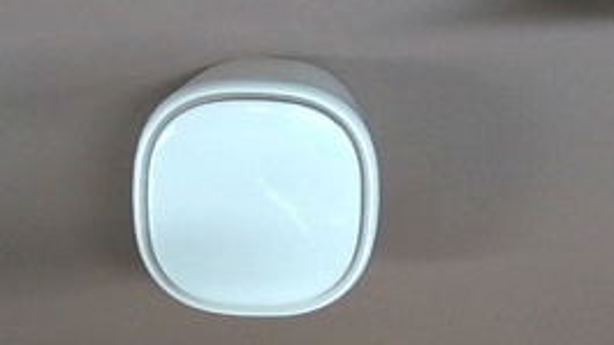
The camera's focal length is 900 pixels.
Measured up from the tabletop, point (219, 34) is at 0.000 m.
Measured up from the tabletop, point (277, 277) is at 0.135 m.
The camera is 0.598 m above the tabletop.
